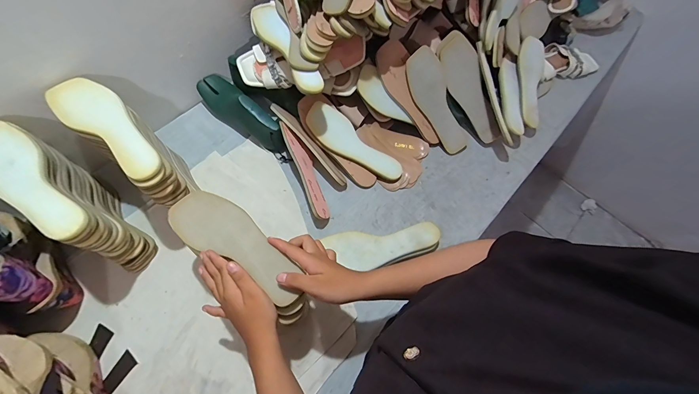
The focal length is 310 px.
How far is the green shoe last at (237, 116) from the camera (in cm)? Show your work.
Opposite edges: (197, 82), (286, 151)
Real span ≈ 25.2 cm
Span in pixels = sqrt((286 - 197)^2 + (151 - 82)^2) = 113 px
Depth = focal length * real span / span in pixels = 310 * 25.2 / 113 = 69.1 cm
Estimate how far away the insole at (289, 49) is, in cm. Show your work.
Opposite edges: (256, 5), (317, 93)
Real span ≈ 21.2 cm
Span in pixels = sqrt((317 - 256)^2 + (93 - 5)^2) = 107 px
Depth = focal length * real span / span in pixels = 310 * 21.2 / 107 = 61.4 cm
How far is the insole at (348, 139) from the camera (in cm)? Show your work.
Opposite edges: (310, 107), (396, 180)
Real span ≈ 25.0 cm
Span in pixels = sqrt((396 - 310)^2 + (180 - 107)^2) = 113 px
Depth = focal length * real span / span in pixels = 310 * 25.0 / 113 = 68.6 cm
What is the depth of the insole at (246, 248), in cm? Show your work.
Opposite edges: (171, 206), (301, 293)
Real span ≈ 22.4 cm
Span in pixels = sqrt((301 - 171)^2 + (293 - 206)^2) = 156 px
Depth = focal length * real span / span in pixels = 310 * 22.4 / 156 = 44.5 cm
